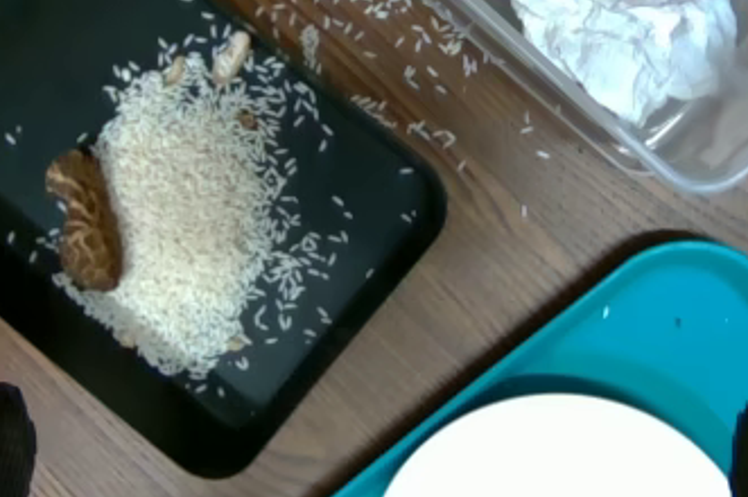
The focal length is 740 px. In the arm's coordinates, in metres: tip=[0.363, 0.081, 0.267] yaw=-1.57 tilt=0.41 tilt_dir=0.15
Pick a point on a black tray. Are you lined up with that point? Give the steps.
Black tray: pixel (39, 3)
Spot straight below the gripper: (422, 211)
Gap right in the image: about -0.196 m
Gap up in the image: about 0.103 m
Image right, in the arm's axes = (cos(yaw), sin(yaw)) = (cos(-1.57), sin(-1.57)) = (0.001, -1.000)
Image up, in the arm's axes = (-sin(yaw), cos(yaw)) = (1.000, 0.001)
Move = gap right * image right + gap up * image up = -0.196 * (0.001, -1.000) + 0.103 * (1.000, 0.001) = (0.103, 0.196) m
Goal = tip + move = (0.363, 0.081) + (0.103, 0.196) = (0.466, 0.277) m
Length of the move = sqrt(0.103^2 + 0.196^2) = 0.221 m
Lined up (within 0.02 m)? 0.221 >= 0.02, so no
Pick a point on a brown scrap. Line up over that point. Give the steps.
Brown scrap: pixel (91, 245)
Spot straight below the gripper: (422, 211)
Gap right in the image: about -0.159 m
Gap up in the image: about -0.018 m
Image right, in the arm's axes = (cos(yaw), sin(yaw)) = (cos(-1.57), sin(-1.57)) = (0.001, -1.000)
Image up, in the arm's axes = (-sin(yaw), cos(yaw)) = (1.000, 0.001)
Move = gap right * image right + gap up * image up = -0.159 * (0.001, -1.000) + (-0.018) * (1.000, 0.001) = (-0.018, 0.159) m
Goal = tip + move = (0.363, 0.081) + (-0.018, 0.159) = (0.345, 0.240) m
Length of the move = sqrt((-0.018)^2 + 0.159^2) = 0.160 m
Already lined up (within 0.02 m)? 0.160 >= 0.02, so no
